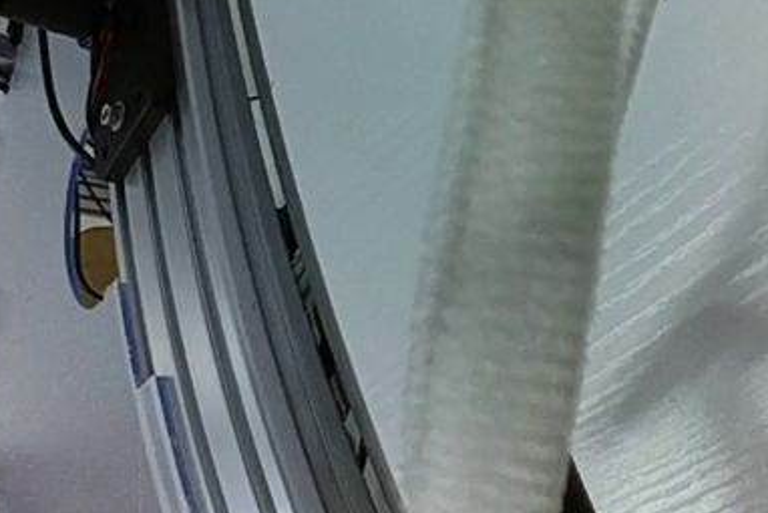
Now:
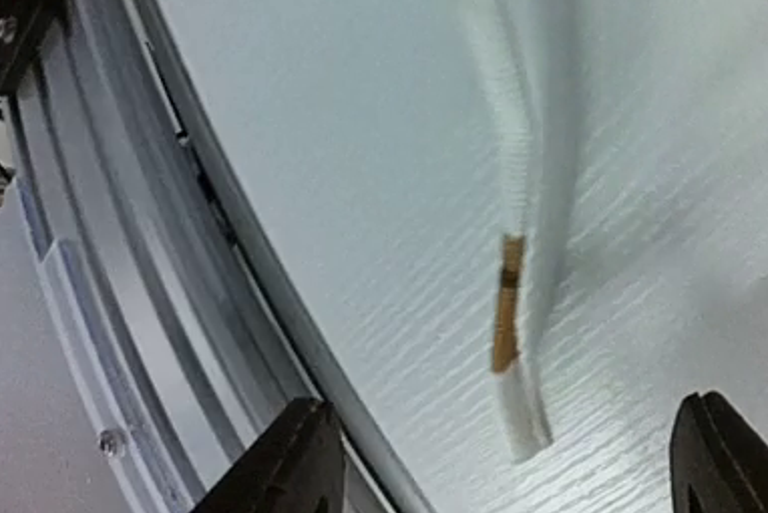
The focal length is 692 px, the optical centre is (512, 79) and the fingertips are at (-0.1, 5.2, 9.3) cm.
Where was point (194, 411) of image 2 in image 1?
out of view
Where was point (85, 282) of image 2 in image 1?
[182, 430]
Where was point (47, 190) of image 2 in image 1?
[149, 311]
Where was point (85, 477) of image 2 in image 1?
out of view
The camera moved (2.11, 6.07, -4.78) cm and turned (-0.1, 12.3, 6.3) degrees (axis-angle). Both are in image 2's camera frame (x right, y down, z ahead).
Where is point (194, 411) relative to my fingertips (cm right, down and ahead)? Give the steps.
In image 1: out of view, so can't triangulate
Depth by eye ~ 18.9 cm
Right of the camera ~ -10.2 cm
Down from the camera ~ 10.7 cm
From the fingertips = (right, down, depth) - fingertips = (-10.2, 10.7, 18.9) - (-0.1, 5.2, 9.3) = (-10.1, 5.5, 9.6) cm
Between the fingers? no
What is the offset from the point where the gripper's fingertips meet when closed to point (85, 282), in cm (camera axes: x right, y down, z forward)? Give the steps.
In image 1: (182, 430)
Lens distortion: too large to triangulate
Depth by eye ~ 22.6 cm
Right of the camera ~ -16.6 cm
Down from the camera ~ 7.9 cm
From the fingertips = (right, down, depth) - fingertips = (-16.6, 7.9, 22.6) - (-0.1, 5.2, 9.3) = (-16.5, 2.7, 13.3) cm
Between the fingers? no
